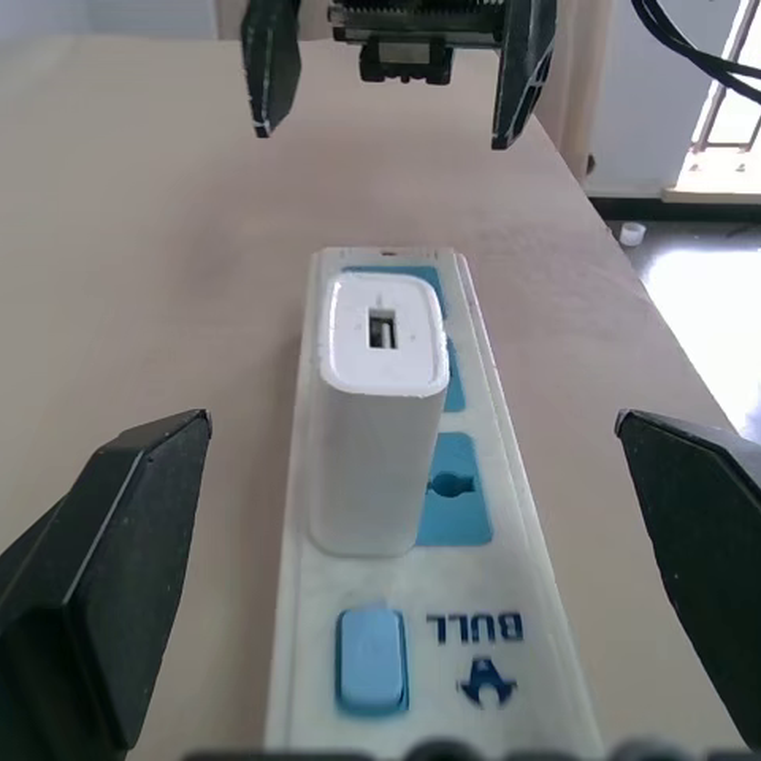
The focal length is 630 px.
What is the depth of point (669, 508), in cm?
8.6
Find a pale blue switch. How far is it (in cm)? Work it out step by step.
Position in the image: (371, 633)
Edges: (371, 608), (371, 714)
Span in pixels = 714 - 608 = 106 px
Physical span: about 1.8 cm
Distance = focal length * physical span / span in pixels = 630 * 1.8 / 106 = 10.7 cm
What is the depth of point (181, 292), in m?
0.265
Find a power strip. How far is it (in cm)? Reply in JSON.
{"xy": [495, 680], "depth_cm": 11.2}
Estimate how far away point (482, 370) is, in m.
0.176
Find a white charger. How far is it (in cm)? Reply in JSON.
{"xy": [381, 379], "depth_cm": 10.7}
